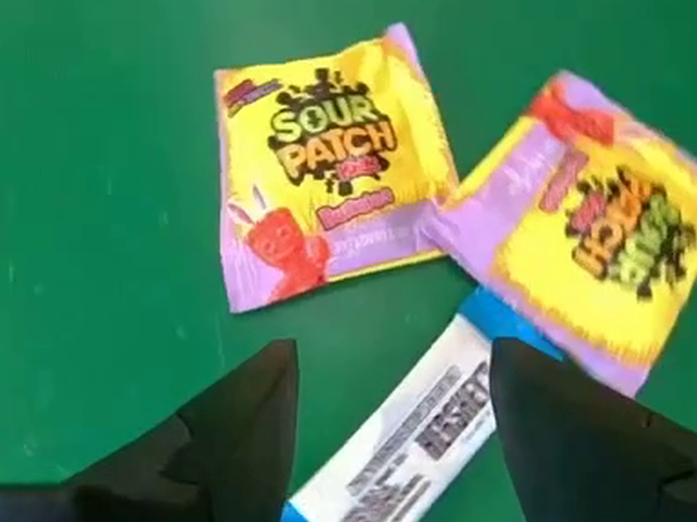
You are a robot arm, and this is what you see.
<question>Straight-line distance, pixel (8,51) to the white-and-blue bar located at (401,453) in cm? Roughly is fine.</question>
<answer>18 cm</answer>
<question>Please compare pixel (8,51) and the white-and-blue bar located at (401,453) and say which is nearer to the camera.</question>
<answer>the white-and-blue bar located at (401,453)</answer>
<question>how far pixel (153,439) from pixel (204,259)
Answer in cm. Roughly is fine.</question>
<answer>12 cm</answer>
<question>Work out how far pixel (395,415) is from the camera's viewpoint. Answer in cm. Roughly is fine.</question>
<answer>17 cm</answer>
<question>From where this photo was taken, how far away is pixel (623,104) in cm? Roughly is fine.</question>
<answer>20 cm</answer>
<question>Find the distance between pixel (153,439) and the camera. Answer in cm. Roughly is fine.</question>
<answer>7 cm</answer>
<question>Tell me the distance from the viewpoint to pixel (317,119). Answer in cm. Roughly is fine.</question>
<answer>18 cm</answer>
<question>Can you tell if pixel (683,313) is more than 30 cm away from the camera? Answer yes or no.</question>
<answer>no</answer>
